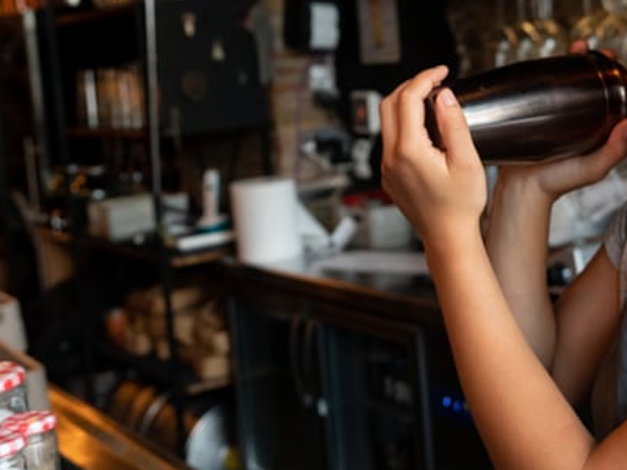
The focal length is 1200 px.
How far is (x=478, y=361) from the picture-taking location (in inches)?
42.5

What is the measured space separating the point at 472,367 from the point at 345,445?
2.51m

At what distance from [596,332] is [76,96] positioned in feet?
15.0

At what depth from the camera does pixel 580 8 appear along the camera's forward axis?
11.6 feet

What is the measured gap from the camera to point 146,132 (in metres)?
4.67

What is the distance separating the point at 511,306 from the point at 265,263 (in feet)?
7.57

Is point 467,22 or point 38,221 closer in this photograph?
point 467,22

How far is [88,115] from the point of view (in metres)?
5.38

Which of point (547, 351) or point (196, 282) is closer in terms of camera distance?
point (547, 351)

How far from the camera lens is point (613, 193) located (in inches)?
118

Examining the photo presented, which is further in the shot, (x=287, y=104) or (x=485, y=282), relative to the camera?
(x=287, y=104)

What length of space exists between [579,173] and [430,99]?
0.34 m

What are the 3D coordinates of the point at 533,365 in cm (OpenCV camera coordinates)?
(20, 12, 107)

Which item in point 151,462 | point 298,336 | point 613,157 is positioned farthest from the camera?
point 298,336

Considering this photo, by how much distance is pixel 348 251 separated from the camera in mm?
3765

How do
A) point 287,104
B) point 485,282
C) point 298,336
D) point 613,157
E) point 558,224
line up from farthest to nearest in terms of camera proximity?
point 287,104
point 298,336
point 558,224
point 613,157
point 485,282

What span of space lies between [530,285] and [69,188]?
375cm

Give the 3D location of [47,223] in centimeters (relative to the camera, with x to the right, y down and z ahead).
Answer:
(-116, -5, 533)

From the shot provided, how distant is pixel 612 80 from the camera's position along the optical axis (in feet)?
4.49

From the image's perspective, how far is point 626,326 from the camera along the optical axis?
1242mm

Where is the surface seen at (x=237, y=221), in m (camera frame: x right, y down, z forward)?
(-0.24, -0.04, 3.84)

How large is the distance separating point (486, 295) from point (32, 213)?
478 cm

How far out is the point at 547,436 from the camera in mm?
1039
